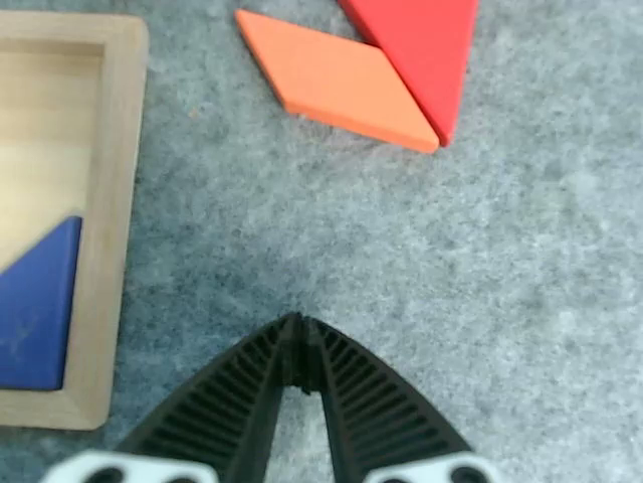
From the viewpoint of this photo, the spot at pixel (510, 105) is 6 inches away.
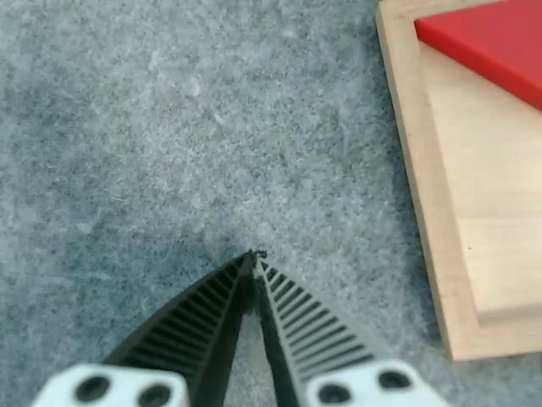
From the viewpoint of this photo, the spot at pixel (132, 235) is 6 inches away.
